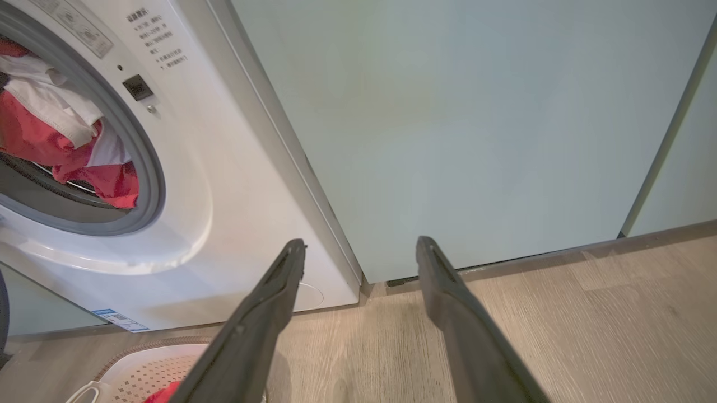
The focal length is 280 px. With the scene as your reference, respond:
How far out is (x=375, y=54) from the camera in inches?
9.49

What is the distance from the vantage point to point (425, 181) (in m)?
0.339

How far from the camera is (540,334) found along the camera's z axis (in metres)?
0.433

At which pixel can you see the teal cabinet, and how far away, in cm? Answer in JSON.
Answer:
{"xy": [476, 128], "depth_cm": 29.2}

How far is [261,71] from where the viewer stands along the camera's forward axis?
0.850 ft

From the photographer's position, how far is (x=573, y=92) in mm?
265

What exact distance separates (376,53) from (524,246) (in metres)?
0.379

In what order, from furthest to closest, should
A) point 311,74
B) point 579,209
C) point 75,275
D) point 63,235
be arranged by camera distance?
point 75,275 → point 63,235 → point 579,209 → point 311,74

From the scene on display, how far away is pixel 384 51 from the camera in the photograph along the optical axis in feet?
0.785

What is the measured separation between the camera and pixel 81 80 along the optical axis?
0.262 metres

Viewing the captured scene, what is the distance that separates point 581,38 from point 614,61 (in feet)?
0.156

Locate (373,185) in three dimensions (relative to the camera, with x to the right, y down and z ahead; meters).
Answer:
(0.021, -0.021, 0.341)

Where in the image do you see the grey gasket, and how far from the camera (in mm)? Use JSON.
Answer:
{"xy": [148, 168], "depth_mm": 338}

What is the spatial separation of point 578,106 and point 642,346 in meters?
0.382

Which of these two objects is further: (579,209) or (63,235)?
(63,235)

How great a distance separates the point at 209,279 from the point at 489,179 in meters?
0.480

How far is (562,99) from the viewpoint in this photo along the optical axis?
270 mm

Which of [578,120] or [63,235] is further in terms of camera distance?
[63,235]

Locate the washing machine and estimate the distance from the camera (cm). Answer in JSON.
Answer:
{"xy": [224, 184], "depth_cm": 33.3}

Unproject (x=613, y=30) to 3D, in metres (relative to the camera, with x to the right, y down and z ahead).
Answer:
(0.228, -0.153, 0.228)
